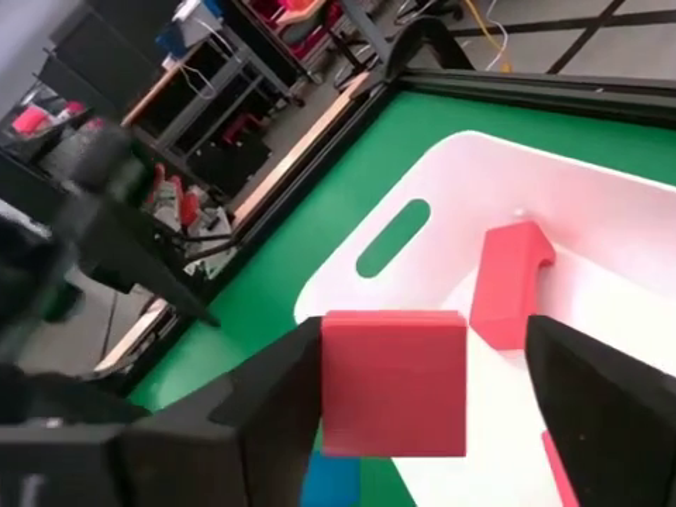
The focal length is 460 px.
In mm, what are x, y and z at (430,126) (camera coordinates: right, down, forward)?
(91, -124, 440)

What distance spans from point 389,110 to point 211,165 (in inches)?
129.11

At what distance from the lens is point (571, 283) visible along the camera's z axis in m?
0.223

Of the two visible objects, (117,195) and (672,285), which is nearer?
(672,285)

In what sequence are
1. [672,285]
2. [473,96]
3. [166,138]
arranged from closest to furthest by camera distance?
[672,285]
[473,96]
[166,138]

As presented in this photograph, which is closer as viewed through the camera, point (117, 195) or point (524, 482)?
point (524, 482)

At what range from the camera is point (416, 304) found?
0.888ft

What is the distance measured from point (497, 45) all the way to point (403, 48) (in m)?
1.948

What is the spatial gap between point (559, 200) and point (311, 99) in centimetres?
378.5

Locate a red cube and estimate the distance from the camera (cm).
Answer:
(393, 383), 9.3 cm

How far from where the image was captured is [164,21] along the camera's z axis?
368.2cm

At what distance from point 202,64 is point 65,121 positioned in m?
1.442

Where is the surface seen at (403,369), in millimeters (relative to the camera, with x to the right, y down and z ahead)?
(13, 24, 92)

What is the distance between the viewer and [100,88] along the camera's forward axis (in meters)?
3.749

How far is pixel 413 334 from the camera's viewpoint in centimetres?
9.1

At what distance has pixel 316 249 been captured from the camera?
45.4cm

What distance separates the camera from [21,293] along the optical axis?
0.227 metres

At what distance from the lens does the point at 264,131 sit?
3.930 metres

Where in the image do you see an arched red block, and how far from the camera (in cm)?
(509, 286), 21.2 cm
